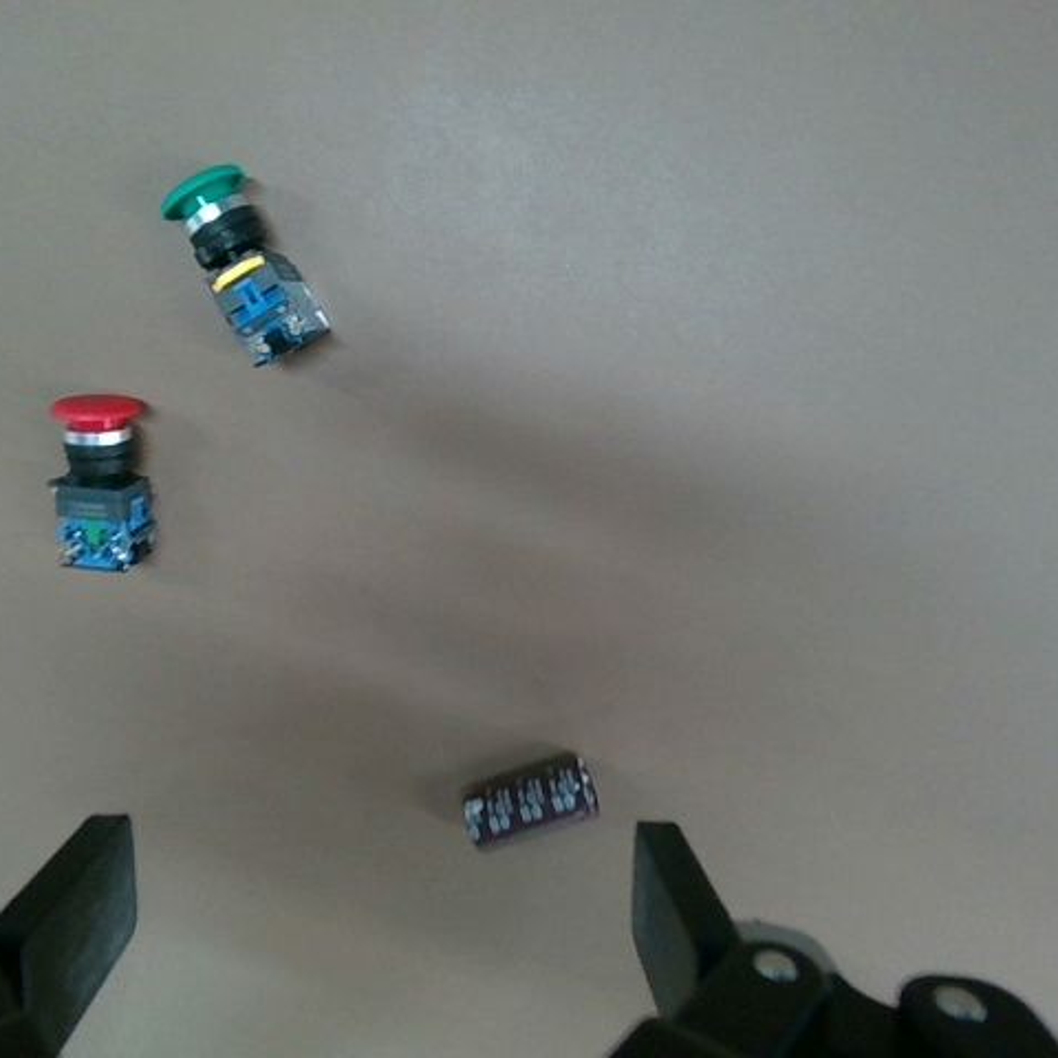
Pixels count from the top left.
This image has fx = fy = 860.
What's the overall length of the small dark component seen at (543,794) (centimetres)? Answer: About 6.5 centimetres.
